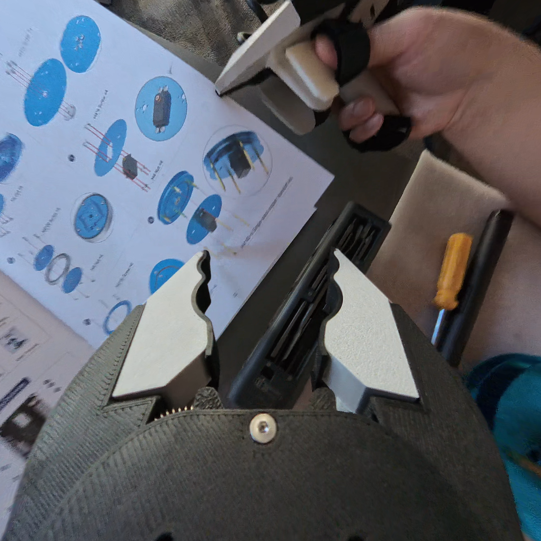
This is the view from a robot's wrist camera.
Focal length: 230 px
> Distance from the black slotted bit case @ (310,304) to the dark grey mat @ (360,164)?
161mm
> Tell me the distance from the viewpoint to the white instruction sheet @ (278,190).
151mm
> Do you think the long black tray @ (299,321) or the dark grey mat @ (360,164) is closer to the camera?
the long black tray
> What depth does the camera see the black slotted bit case @ (310,304) at?
160mm
> dist the orange-handled screwdriver @ (453,269) to the white instruction sheet @ (278,190)?
165mm
> Next, the distance between the long black tray @ (299,321) and the teal cloth @ (512,410).
149mm
